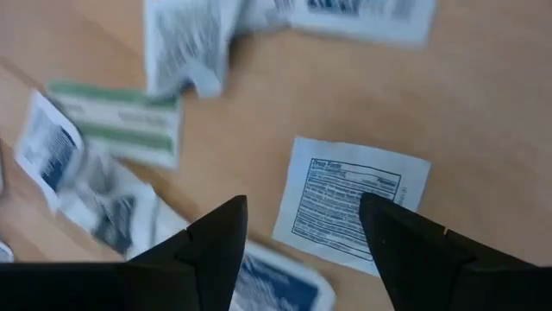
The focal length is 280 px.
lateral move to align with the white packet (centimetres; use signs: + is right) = +2
